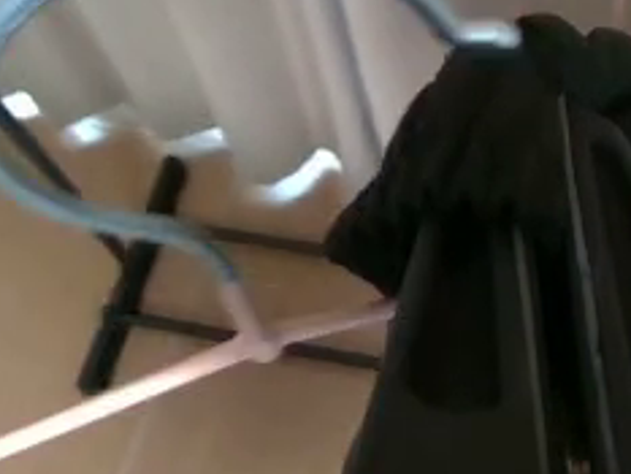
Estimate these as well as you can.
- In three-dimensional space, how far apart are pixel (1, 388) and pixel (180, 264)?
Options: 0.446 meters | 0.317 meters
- 0.317 meters
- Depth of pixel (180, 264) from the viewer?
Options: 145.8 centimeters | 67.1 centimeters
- 145.8 centimeters
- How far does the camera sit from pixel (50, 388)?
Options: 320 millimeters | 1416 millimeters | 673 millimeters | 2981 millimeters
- 1416 millimeters
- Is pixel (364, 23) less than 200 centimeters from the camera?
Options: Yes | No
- Yes
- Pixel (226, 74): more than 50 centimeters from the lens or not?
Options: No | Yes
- Yes
